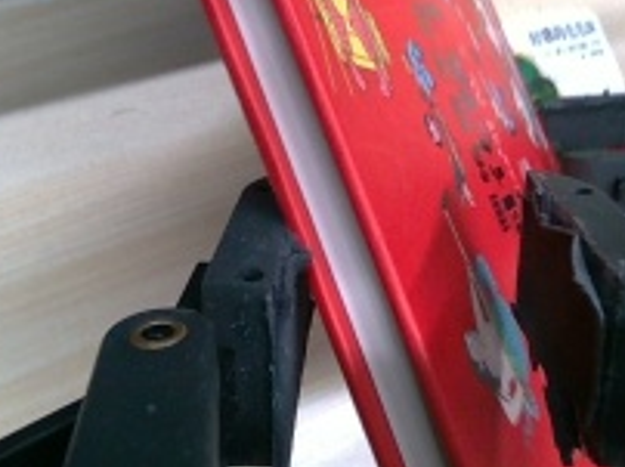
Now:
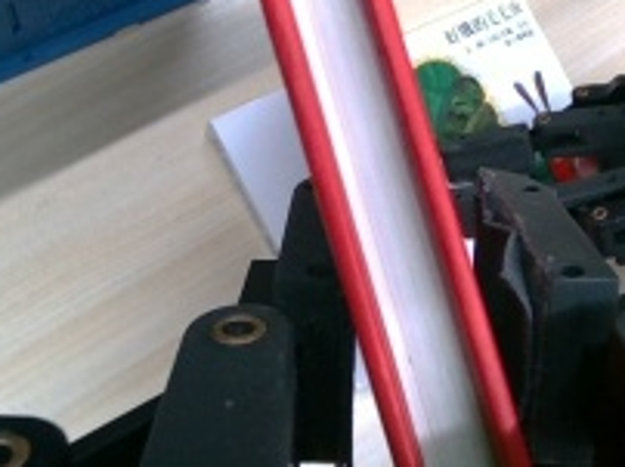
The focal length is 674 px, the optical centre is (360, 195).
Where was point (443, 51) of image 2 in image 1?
[526, 49]
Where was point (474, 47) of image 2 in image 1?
[553, 53]
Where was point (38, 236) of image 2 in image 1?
[109, 143]
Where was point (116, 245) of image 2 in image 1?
[189, 171]
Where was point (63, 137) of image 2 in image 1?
[150, 48]
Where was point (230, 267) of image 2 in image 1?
hidden
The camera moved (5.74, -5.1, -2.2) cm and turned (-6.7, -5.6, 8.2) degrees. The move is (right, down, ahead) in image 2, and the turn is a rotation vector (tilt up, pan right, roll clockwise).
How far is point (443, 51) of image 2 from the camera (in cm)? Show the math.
In image 1: (526, 49)
Lens distortion: small
Without the rotation = (526, 49) rotated by (6.7, 5.6, -8.2) degrees = (575, -70)
Disparity in x = 575 - 443 = 132 px
Pixels from centre = 575 - 360 = 215 px
Depth = (focal length · move right - pixels from centre · move ahead) / disparity = (674 · 5.74 - 215 · (-2.2)) / 132 = (3868.76 - (-473)) / 132 = 4341.76 / 132 = 32.9 cm
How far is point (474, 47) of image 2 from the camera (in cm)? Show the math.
In image 1: (553, 53)
Lens distortion: small
Without the rotation = (553, 53) rotated by (6.7, 5.6, -8.2) degrees = (605, -71)
Disparity in x = 605 - 474 = 131 px
Pixels from centre = 605 - 360 = 245 px
Depth = (focal length · move right - pixels from centre · move ahead) / disparity = (674 · 5.74 - 245 · (-2.2)) / 131 = (3868.76 - (-539)) / 131 = 4407.76 / 131 = 33.6 cm
